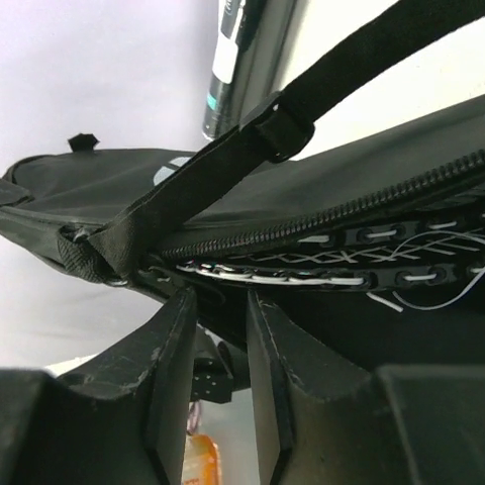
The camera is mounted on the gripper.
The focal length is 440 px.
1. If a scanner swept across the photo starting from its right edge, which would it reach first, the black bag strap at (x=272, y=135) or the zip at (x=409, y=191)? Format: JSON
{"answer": "the zip"}
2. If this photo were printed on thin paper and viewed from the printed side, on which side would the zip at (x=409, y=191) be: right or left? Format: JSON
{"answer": "right"}
